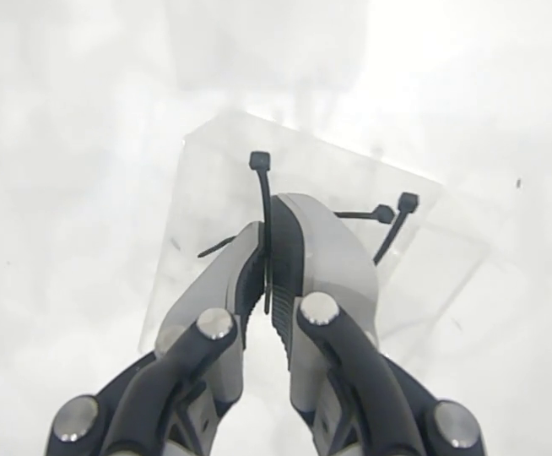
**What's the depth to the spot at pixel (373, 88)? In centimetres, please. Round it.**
Somewhere near 13 centimetres.

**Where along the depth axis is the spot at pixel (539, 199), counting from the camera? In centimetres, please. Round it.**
Roughly 14 centimetres.

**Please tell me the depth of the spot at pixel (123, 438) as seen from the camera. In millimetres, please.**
It's roughly 66 millimetres from the lens.

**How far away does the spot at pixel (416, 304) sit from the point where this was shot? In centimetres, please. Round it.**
It's about 17 centimetres away.

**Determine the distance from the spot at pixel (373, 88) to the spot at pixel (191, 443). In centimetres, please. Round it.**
roughly 12 centimetres

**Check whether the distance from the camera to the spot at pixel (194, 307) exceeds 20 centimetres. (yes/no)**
No.

